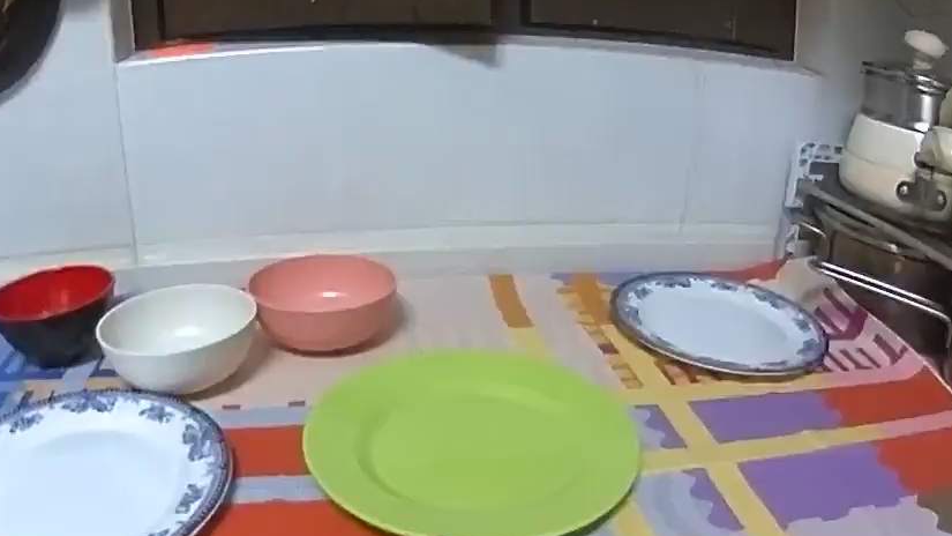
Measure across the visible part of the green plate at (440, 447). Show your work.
Actual size ≈ 21.8 cm
Edge pixels: (303, 443), (639, 456)
Size in the image = √((639 - 303)² + (456 - 443)²) = 336 px
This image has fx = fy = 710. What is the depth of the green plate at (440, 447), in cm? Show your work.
Distance = focal length · actual size / size in the image = 710 · 21.8 / 336 = 46.1 cm
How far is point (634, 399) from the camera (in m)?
0.526
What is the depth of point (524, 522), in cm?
38.9
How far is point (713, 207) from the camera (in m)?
0.725
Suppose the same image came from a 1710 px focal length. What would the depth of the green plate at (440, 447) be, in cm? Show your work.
Distance = focal length · actual size / size in the image = 1710 · 21.8 / 336 = 110.9 cm
